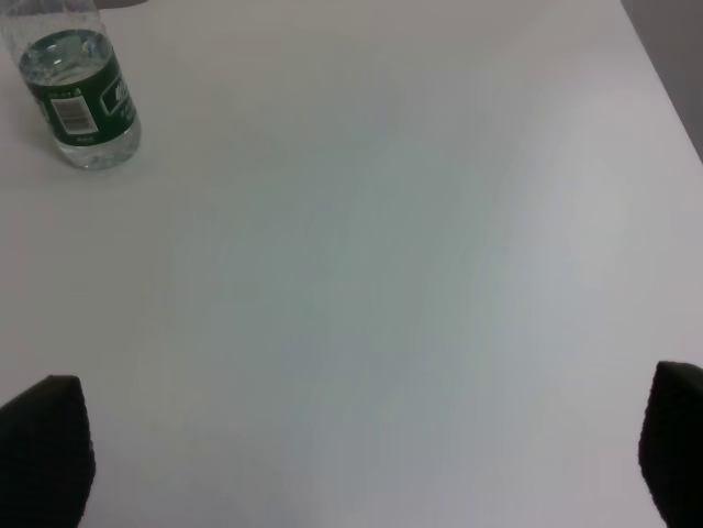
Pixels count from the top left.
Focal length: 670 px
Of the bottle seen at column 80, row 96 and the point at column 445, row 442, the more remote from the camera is the bottle seen at column 80, row 96.
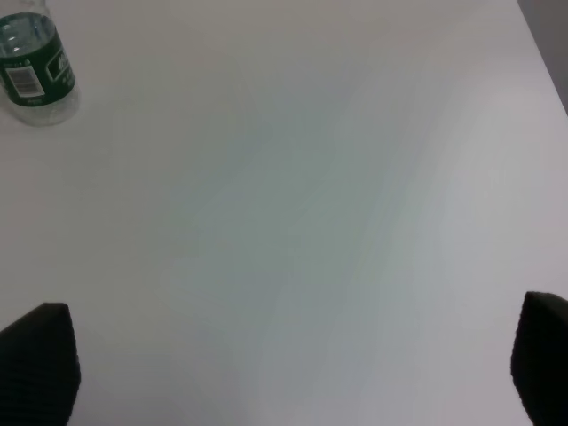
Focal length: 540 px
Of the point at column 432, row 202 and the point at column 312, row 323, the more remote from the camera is the point at column 432, row 202.
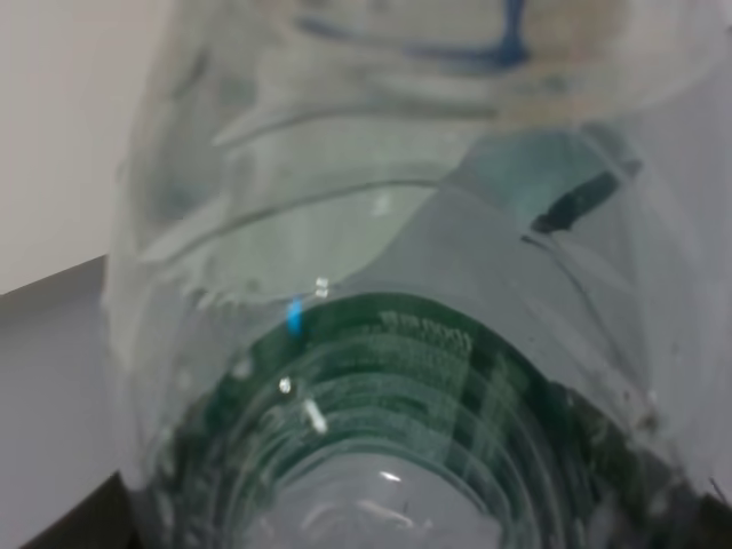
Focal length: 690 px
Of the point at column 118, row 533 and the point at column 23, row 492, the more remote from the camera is the point at column 23, row 492.
